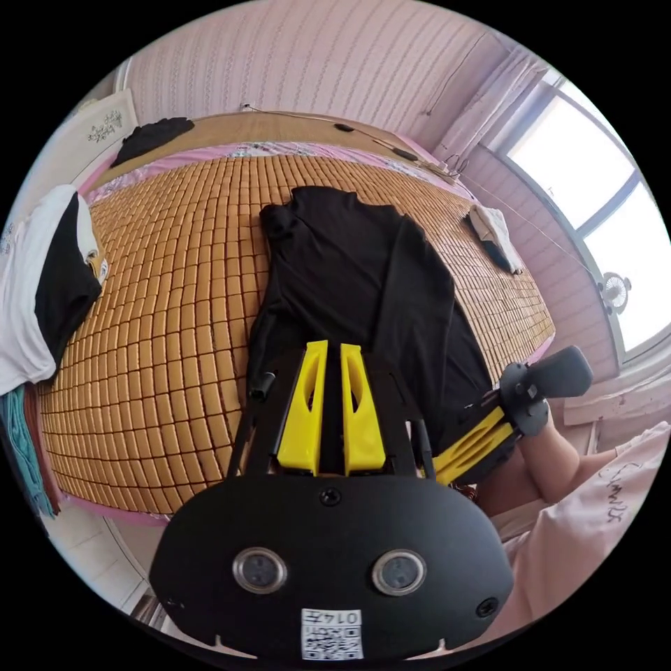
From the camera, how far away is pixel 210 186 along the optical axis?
351 mm

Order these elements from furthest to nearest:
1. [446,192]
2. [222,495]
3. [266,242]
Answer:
1. [446,192]
2. [266,242]
3. [222,495]

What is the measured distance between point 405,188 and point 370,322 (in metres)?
0.667

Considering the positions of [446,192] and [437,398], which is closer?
[437,398]

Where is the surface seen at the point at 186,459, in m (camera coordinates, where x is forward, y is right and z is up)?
(0.184, -0.203, -0.155)

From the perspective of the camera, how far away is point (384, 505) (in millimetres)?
43

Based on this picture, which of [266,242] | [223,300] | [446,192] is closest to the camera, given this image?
[223,300]

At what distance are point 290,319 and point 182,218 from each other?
36.5 centimetres

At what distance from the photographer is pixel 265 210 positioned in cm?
33.3

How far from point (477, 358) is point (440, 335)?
12.5 centimetres

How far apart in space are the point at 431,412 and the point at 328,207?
48.9cm

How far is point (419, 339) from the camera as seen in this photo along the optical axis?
0.337 m

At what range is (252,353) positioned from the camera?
25.3cm

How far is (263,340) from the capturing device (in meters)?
0.257

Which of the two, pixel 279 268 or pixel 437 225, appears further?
pixel 437 225

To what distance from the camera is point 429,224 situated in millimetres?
538

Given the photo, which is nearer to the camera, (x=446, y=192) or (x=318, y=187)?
(x=318, y=187)

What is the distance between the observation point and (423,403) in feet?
0.973

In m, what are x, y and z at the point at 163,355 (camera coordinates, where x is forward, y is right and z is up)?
(0.218, -0.255, -0.019)

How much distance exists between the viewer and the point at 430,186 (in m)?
0.709

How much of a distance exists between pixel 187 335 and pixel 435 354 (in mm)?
412

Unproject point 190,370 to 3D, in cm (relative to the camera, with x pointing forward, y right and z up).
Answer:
(22.5, -20.7, -4.0)

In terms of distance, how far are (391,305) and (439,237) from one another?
0.389 meters
